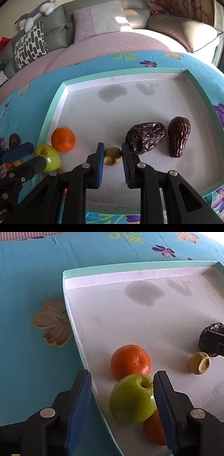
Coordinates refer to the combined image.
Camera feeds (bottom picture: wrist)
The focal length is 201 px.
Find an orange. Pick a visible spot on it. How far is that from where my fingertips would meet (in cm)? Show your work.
Where the fingertips would meet: at (119, 374), depth ≈ 13.1 cm
Orange: at (131, 362), depth ≈ 17.9 cm
Forward = object depth - fingertip depth = 17.9 - 13.1 = 4.8 cm
Right of the fingertips ≈ 1.0 cm
Down from the fingertips ≈ 0.1 cm
Distance = sqrt(forward^2 + right^2 + down^2) = sqrt(4.8^2 + 1.0^2 + 0.1^2) = 4.9 cm
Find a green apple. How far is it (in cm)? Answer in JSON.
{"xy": [131, 397], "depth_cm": 14.6}
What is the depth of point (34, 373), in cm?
18.7
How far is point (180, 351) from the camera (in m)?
0.236
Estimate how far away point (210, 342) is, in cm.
18.1
